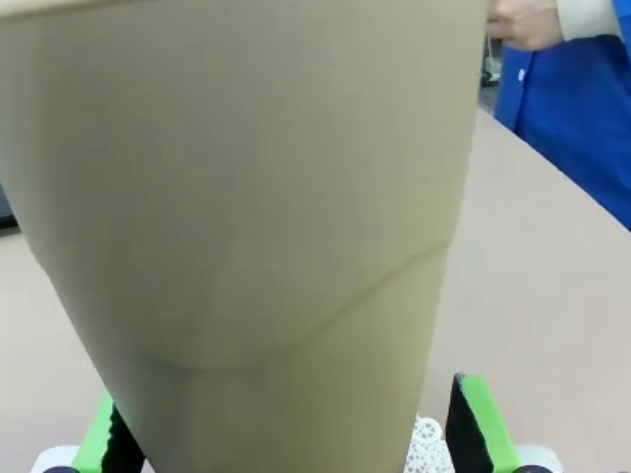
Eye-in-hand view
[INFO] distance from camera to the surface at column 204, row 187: 58 millimetres
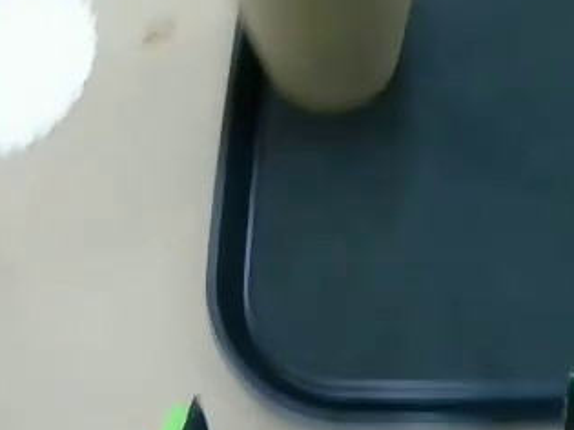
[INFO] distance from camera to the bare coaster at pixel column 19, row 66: 335 millimetres
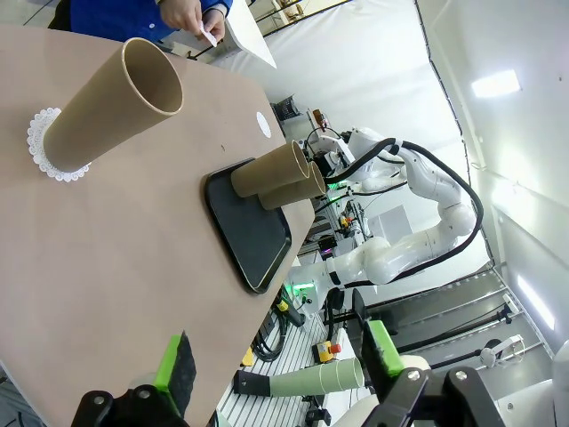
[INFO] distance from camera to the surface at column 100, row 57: 407 millimetres
